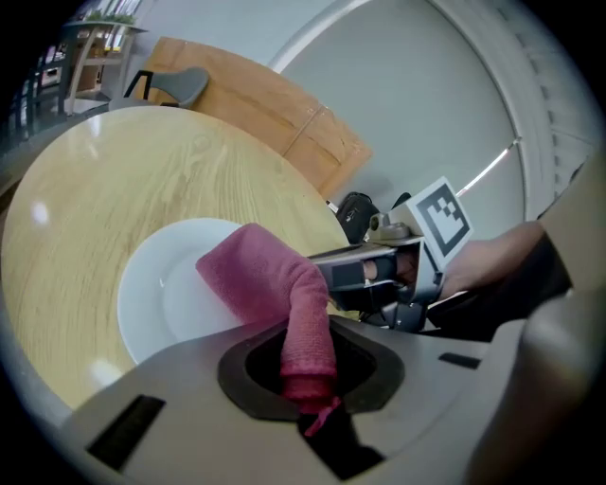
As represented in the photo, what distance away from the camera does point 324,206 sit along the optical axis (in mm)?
412

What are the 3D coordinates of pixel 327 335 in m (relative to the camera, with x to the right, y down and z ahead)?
(0.013, 0.055, 0.074)

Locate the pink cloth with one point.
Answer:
(258, 274)

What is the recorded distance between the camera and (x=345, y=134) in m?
0.698

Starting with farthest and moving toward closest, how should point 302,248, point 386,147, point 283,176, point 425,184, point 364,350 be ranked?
1. point 425,184
2. point 386,147
3. point 283,176
4. point 302,248
5. point 364,350

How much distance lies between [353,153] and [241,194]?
2.701 feet

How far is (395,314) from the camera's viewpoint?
4.91 inches

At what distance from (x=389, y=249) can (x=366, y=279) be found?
3.6 cm

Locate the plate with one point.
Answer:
(156, 294)

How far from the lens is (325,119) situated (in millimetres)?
657

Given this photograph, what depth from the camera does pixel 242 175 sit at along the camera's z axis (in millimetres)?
228

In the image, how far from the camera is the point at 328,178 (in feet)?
2.836

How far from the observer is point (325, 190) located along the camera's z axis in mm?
914

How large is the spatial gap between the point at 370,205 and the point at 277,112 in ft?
3.157

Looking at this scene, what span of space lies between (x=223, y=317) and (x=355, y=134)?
98.4 cm

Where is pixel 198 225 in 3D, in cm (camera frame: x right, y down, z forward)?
(-10.1, -1.6, 11.6)

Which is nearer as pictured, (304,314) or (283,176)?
(304,314)

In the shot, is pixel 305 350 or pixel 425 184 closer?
pixel 305 350

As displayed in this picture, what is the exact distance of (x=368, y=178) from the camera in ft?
3.392
